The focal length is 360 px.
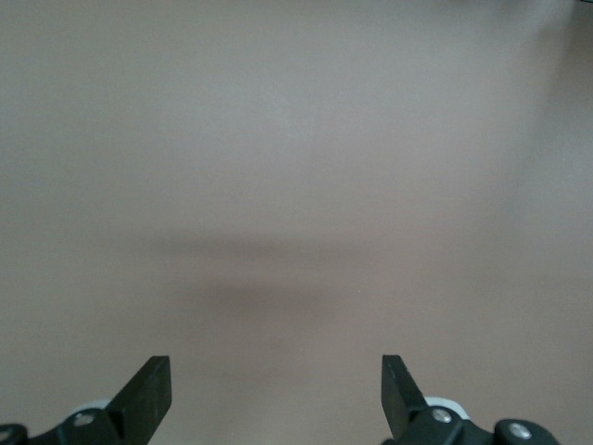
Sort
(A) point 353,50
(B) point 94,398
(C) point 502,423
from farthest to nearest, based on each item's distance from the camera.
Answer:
(B) point 94,398 > (A) point 353,50 > (C) point 502,423

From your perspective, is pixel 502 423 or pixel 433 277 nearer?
pixel 502 423

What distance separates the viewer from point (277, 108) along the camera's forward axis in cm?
52.9

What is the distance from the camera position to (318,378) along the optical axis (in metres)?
0.604

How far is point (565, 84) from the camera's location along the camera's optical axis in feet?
1.834

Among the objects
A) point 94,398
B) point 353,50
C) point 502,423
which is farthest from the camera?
point 94,398

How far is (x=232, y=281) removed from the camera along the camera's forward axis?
0.564 metres

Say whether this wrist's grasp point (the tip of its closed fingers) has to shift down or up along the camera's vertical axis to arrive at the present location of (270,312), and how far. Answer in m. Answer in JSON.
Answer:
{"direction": "down", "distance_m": 0.077}

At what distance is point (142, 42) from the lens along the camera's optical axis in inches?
19.65

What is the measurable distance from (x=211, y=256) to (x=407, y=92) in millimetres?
389

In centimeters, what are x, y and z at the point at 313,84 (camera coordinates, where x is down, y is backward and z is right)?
(-20.9, -52.8, 2.1)

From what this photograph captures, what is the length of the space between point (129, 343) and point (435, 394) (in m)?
0.525

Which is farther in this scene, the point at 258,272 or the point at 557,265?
the point at 557,265

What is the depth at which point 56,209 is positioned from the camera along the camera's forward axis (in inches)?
20.67

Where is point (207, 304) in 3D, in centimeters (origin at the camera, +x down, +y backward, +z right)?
(12.3, -56.7, -14.6)

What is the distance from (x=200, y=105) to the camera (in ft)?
1.703

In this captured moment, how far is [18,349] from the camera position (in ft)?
1.812

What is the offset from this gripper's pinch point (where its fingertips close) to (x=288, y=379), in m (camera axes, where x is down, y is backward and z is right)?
(0.194, -0.435, -0.008)

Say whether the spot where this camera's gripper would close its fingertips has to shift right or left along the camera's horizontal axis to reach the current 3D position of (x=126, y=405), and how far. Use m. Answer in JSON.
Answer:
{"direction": "left", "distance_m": 0.046}

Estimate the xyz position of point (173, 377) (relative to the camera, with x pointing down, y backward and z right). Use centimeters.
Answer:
(24.5, -57.9, -20.4)

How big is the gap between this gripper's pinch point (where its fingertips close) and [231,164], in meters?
0.413

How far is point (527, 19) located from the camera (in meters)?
0.538

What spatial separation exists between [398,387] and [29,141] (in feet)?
1.954

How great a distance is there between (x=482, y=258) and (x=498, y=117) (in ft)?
0.744

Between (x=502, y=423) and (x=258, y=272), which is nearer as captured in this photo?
(x=502, y=423)

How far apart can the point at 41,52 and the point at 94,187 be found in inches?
7.63

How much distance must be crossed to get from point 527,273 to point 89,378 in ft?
2.439
